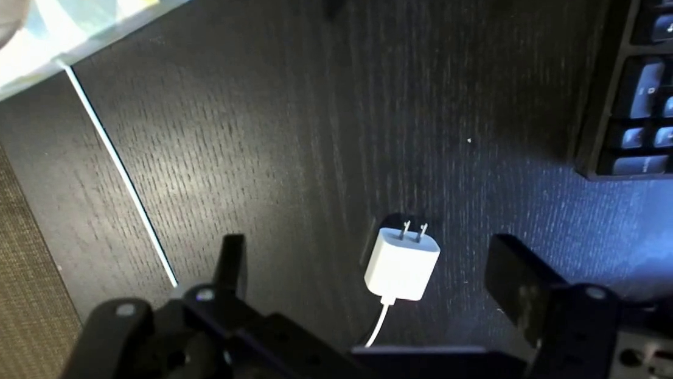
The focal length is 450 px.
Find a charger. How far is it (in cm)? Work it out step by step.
Location: (406, 250)
Endpoints: (365, 275), (423, 294)
Size in pixels = sqrt((423 - 365)^2 + (294 - 275)^2) = 61 px
Real size ≈ 4.6 cm
Distance from the camera = focal length * real size / size in pixels = 450 * 4.6 / 61 = 33.9 cm
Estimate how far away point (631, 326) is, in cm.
11.0
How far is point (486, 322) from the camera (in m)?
0.384
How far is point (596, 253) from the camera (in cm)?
35.9
